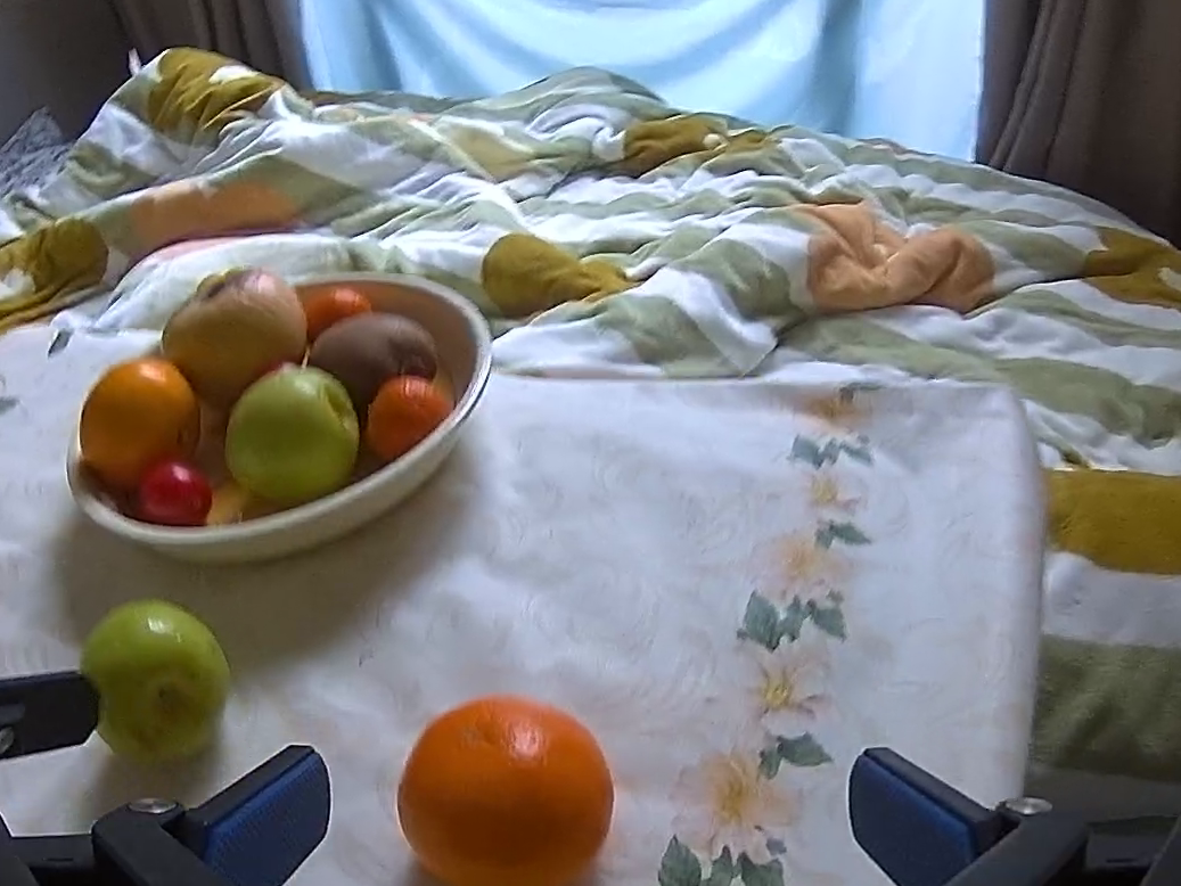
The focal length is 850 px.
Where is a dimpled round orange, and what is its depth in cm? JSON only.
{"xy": [505, 797], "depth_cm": 19.9}
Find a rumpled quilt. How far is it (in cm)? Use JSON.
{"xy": [687, 197], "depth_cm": 97.0}
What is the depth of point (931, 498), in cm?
31.7
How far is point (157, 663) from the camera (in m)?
0.232
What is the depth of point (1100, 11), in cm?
86.0
